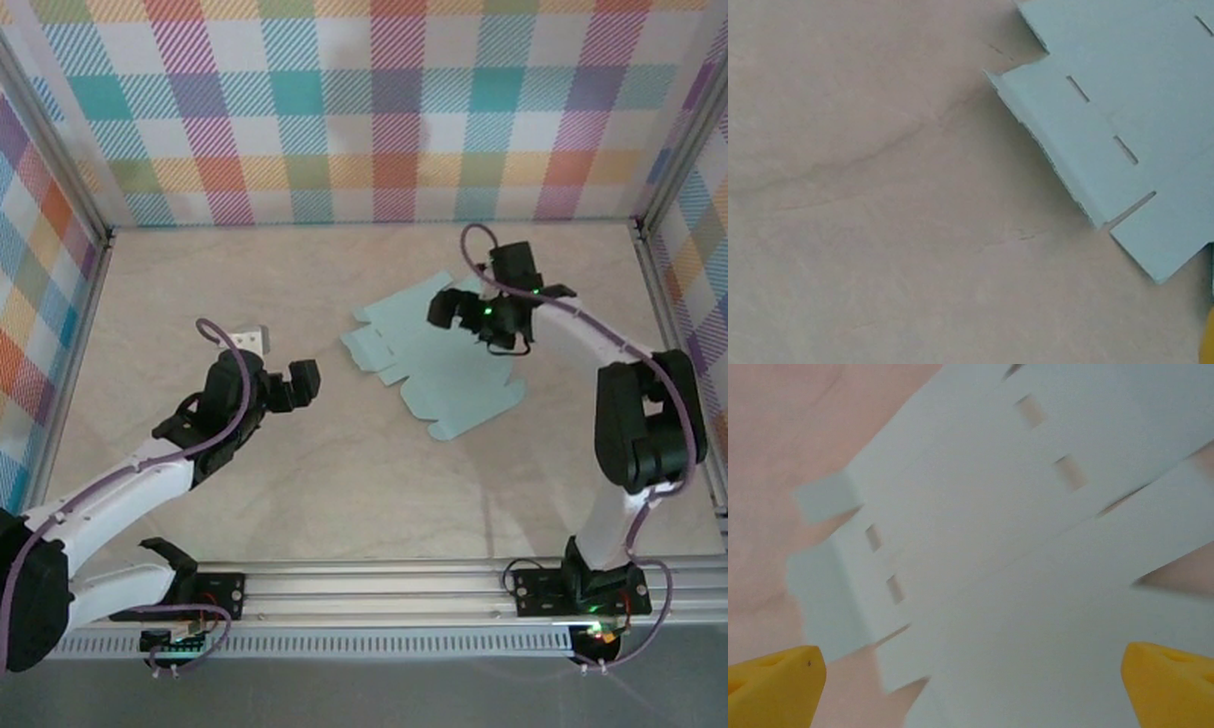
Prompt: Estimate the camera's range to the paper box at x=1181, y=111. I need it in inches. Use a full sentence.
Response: From the viewpoint of this photo, the paper box at x=1181, y=111 is 14.1in away.

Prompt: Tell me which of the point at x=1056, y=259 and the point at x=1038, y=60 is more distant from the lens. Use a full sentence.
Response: Comparing the point at x=1056, y=259 with the point at x=1038, y=60, the object at greater depth is the point at x=1038, y=60.

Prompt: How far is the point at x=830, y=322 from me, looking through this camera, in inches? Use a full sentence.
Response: In camera coordinates, the point at x=830, y=322 has a depth of 8.7in.

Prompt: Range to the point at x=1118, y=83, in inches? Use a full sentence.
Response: The range from the camera to the point at x=1118, y=83 is 13.6in.

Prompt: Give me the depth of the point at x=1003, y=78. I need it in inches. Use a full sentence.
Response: The camera sees the point at x=1003, y=78 at a depth of 12.2in.

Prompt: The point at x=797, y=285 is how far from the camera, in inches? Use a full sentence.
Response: Seen from the camera, the point at x=797, y=285 lies at a depth of 8.8in.

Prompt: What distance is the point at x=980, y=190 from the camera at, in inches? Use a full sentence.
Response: From where the picture was taken, the point at x=980, y=190 is about 10.8in away.

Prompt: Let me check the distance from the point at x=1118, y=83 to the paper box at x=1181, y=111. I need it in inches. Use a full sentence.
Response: Measured point to point, the point at x=1118, y=83 and the paper box at x=1181, y=111 are 1.9in apart.

